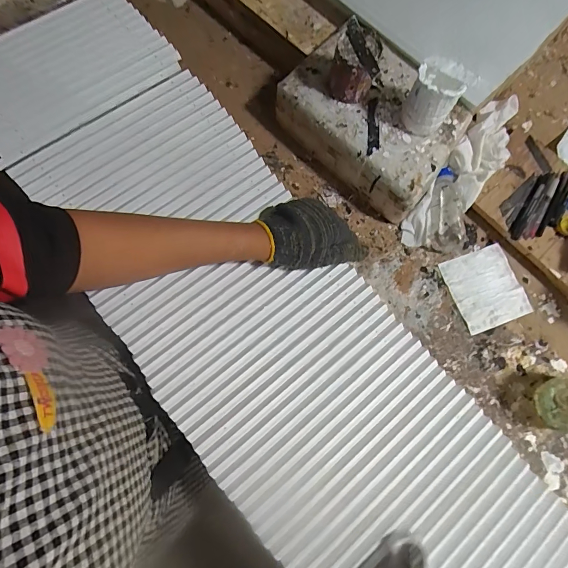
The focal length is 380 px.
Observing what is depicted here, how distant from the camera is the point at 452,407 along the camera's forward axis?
0.476m

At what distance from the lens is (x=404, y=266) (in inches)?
24.54

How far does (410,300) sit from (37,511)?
53.0 centimetres

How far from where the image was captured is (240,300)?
0.481 metres

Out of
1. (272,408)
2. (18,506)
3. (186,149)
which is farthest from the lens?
(186,149)

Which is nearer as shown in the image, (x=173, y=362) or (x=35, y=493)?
(x=35, y=493)

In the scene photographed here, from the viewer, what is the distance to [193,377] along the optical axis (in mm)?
452

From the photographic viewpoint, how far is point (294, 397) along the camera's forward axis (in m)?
0.458

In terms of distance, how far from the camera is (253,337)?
0.473 meters

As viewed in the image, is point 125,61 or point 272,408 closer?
point 272,408

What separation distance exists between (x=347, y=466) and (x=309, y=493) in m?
0.053

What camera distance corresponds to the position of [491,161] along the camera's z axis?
2.024ft

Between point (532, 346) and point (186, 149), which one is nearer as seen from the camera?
point (186, 149)

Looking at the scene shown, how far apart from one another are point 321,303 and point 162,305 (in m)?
0.202

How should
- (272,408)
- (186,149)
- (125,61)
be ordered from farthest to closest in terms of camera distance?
1. (125,61)
2. (186,149)
3. (272,408)

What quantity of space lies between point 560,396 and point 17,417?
0.647 metres

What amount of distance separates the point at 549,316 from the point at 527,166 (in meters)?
0.260

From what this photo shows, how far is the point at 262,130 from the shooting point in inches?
25.70

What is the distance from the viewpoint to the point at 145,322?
463 millimetres

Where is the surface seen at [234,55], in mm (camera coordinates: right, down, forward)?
(-90, -418, 687)

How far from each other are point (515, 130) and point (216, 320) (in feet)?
2.079

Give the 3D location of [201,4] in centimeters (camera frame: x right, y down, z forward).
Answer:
(-15.1, -51.4, 69.0)

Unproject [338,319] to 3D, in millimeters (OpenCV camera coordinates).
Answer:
(71, 46, 487)
